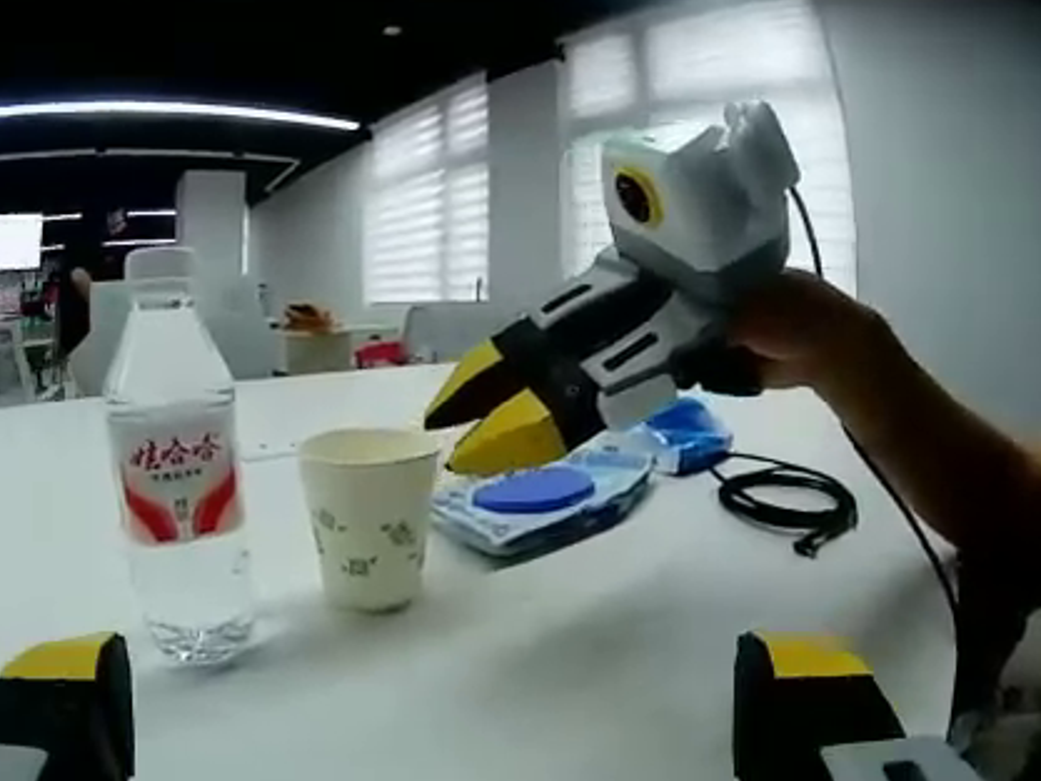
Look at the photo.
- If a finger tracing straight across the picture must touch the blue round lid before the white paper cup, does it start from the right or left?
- right
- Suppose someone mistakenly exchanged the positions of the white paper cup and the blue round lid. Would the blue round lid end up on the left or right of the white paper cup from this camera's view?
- left
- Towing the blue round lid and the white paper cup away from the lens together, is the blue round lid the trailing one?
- no
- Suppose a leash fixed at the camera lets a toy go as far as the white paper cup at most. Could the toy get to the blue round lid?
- no
